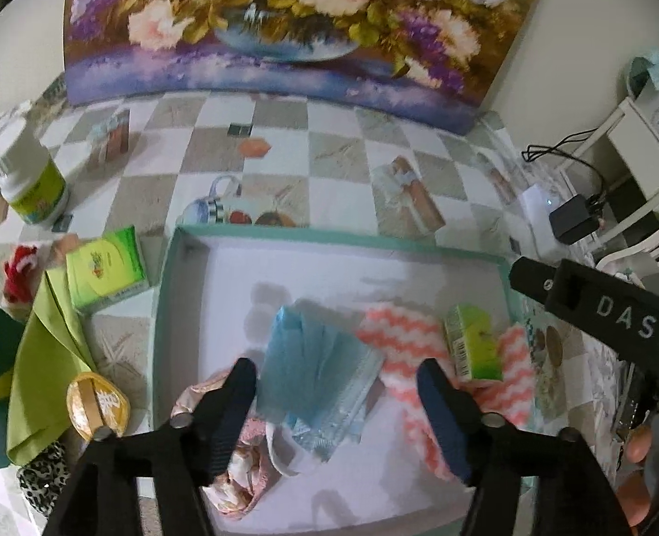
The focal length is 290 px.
Input: How much distance separates the camera from point (499,156) in centimetres?
Output: approx. 38.5cm
Input: What's the camera's distance to point (525,101) in centimetres?
Output: approx. 38.4cm
Input: Quick one: depth of point (266,293) in centimetres?
Output: approx. 20.3cm
